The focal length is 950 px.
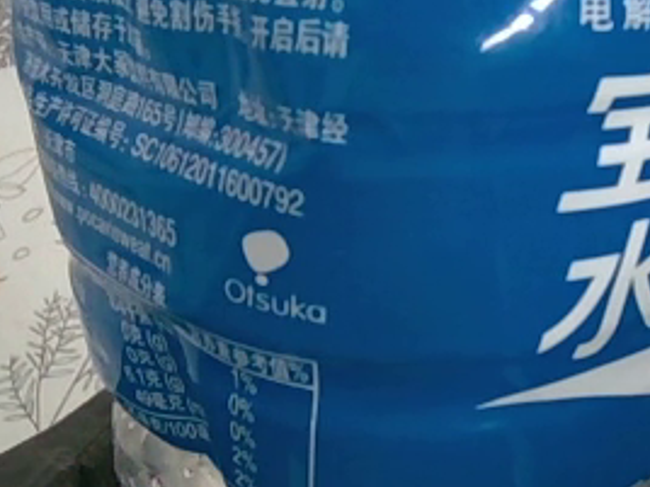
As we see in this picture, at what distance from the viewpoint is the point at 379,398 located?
0.067 m

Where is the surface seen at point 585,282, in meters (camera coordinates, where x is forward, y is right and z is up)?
(0.066, 0.018, -0.003)

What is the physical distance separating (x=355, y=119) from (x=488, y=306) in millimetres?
16

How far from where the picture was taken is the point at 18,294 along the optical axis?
0.348 meters

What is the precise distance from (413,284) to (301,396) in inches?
0.49

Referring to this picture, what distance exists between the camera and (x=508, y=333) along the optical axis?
2.57 inches

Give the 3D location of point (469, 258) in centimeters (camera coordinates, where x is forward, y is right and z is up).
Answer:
(6.2, 1.0, -0.1)

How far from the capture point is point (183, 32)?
2.45 inches

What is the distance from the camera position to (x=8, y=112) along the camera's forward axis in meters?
0.373

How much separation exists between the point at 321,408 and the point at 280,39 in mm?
26

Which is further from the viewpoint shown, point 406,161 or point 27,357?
point 27,357

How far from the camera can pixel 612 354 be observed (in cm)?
7.0

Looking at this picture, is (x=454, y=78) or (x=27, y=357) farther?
(x=27, y=357)

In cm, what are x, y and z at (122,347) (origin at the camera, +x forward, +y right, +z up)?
(7.9, -1.7, -0.9)

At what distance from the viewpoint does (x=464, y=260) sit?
62mm

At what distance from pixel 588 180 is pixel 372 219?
15 millimetres

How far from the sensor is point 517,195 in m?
0.061

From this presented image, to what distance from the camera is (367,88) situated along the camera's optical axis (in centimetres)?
5.8
